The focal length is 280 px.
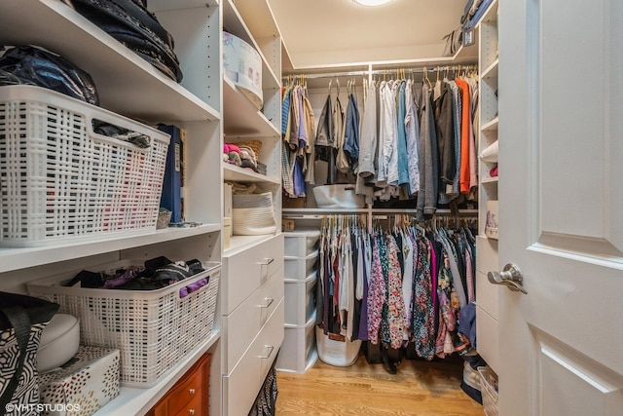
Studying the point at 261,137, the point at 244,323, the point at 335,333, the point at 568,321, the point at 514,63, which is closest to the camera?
the point at 568,321

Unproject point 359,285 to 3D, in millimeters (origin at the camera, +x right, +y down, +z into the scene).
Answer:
(302, 487, 1783)

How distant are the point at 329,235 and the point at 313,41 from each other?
145cm

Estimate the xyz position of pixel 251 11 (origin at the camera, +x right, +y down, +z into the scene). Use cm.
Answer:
(-28, -92, 134)

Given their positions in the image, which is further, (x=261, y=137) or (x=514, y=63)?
(x=261, y=137)

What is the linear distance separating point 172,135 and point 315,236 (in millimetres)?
1273

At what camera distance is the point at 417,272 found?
175cm

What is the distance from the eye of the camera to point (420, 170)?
1.76 meters

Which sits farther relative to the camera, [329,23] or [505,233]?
[329,23]

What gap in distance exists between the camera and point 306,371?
6.12ft

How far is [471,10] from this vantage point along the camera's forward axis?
1.57 metres

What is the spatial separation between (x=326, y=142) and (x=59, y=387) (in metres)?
1.67

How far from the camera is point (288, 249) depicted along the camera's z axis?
182 cm

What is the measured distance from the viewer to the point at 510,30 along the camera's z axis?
2.42 feet

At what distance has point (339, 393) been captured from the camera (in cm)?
167

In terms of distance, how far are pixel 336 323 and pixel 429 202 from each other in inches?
38.7

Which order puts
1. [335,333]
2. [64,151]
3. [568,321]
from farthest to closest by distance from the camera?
1. [335,333]
2. [568,321]
3. [64,151]

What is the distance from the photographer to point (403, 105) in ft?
5.95

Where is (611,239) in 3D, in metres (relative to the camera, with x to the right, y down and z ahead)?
(0.50, 0.05, 0.48)

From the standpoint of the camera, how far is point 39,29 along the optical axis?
462mm

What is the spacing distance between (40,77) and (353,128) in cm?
161

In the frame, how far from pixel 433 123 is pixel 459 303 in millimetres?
1095

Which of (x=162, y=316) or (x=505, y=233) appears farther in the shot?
(x=505, y=233)
